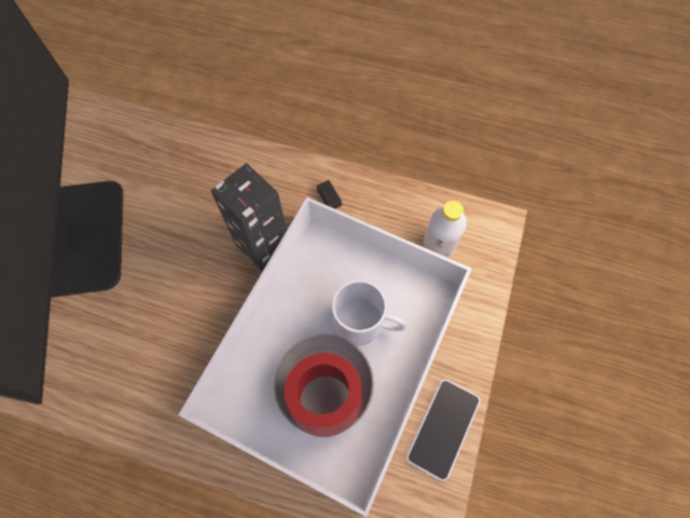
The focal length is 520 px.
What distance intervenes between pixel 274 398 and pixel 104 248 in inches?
16.07

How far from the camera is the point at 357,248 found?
3.045ft

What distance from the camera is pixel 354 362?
0.832m

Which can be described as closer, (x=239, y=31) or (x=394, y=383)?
(x=394, y=383)

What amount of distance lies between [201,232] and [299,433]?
0.397 m

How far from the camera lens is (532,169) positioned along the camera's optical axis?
1967mm

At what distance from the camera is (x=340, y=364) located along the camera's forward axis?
776 millimetres

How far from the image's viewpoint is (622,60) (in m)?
2.177

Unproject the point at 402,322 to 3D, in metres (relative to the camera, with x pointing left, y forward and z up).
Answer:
(-0.090, 0.803, -0.098)

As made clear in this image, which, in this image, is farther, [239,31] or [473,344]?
[239,31]

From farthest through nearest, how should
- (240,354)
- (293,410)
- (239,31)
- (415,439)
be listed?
(239,31)
(240,354)
(415,439)
(293,410)

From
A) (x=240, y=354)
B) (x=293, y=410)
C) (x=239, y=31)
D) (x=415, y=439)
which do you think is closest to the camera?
(x=293, y=410)

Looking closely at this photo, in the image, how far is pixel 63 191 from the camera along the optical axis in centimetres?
96.5

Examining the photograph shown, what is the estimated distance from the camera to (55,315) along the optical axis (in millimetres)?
882

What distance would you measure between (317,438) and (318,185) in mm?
444

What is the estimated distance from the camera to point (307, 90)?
83.24 inches

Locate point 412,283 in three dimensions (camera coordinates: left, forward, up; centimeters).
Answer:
(-11.8, 90.3, -4.2)

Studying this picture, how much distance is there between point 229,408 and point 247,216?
31.2 cm

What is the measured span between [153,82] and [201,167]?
135.7 cm

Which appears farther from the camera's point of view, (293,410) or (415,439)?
(415,439)

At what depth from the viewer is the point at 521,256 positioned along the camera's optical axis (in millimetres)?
1828

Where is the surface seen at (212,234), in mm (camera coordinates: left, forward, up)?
(241, 942, 44)

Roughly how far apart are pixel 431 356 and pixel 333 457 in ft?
0.707
